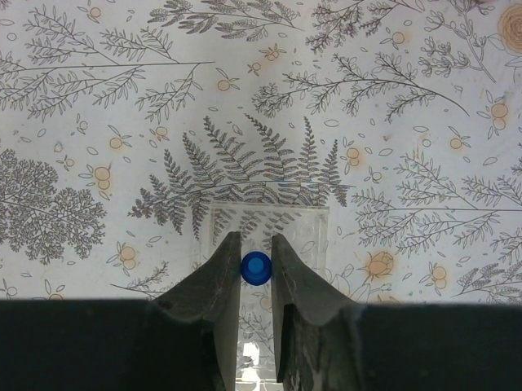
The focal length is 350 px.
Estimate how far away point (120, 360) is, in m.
0.030
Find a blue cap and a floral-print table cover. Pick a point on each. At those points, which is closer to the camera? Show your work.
Blue cap: pixel (256, 264), depth ≈ 13.4 cm
Floral-print table cover: pixel (109, 113), depth ≈ 25.3 cm
Comparison: 13.4 < 25.3
Closer to the camera: blue cap
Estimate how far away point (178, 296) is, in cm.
8.1
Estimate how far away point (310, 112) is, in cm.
25.8
